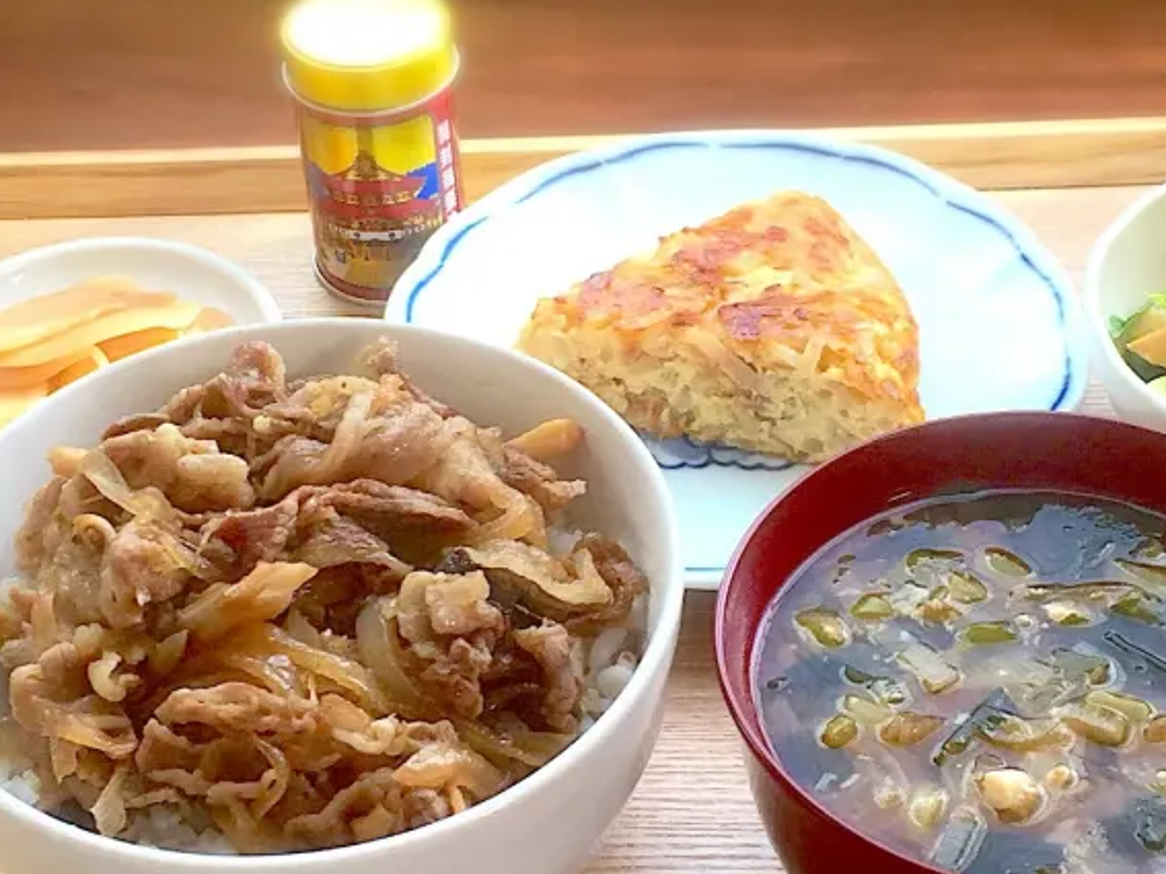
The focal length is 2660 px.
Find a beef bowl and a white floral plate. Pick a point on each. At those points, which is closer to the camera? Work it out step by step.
Beef bowl: at (297, 652), depth ≈ 47.5 cm
White floral plate: at (708, 173), depth ≈ 68.1 cm
Compare the depths: 47.5 < 68.1
Answer: beef bowl
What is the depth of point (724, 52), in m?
0.840
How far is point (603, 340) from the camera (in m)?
0.610
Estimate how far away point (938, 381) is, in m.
0.620
